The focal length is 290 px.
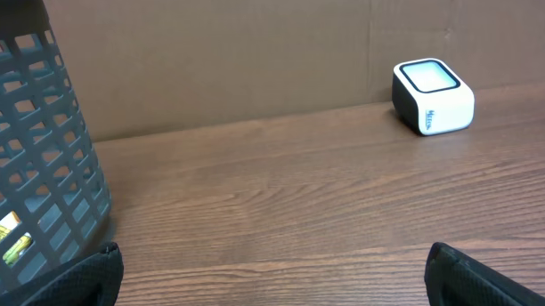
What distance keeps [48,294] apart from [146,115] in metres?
0.628

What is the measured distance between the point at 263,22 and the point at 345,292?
0.472m

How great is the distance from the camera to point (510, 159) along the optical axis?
15.15 inches

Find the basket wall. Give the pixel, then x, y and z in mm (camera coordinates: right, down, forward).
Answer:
(36, 173), at (-201, 18, 242)

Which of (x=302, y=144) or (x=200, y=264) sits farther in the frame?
(x=302, y=144)

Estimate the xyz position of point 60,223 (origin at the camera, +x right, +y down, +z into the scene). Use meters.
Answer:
(-0.198, 0.066, 0.265)

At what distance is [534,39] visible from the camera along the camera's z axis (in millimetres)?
552

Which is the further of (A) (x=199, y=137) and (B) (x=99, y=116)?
(B) (x=99, y=116)

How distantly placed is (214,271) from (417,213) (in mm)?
233

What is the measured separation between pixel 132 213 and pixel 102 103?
1.127 feet

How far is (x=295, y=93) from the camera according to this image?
24.01 inches

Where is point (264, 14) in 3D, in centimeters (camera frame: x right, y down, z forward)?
(-1.6, -25.5, 53.3)

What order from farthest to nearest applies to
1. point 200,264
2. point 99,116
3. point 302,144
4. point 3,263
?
point 99,116, point 302,144, point 200,264, point 3,263

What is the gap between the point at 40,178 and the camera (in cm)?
24.5

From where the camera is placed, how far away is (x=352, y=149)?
46.5cm

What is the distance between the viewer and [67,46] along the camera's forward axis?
0.565 m

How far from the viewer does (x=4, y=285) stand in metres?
0.208

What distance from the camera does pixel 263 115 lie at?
63.5cm
